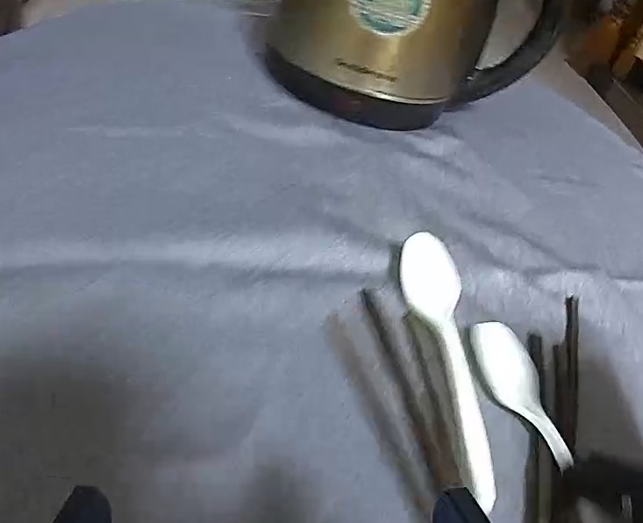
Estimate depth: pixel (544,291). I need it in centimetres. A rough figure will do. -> ~33 cm
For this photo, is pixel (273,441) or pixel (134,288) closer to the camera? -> pixel (273,441)
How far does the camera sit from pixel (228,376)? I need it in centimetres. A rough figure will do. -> ~23 cm
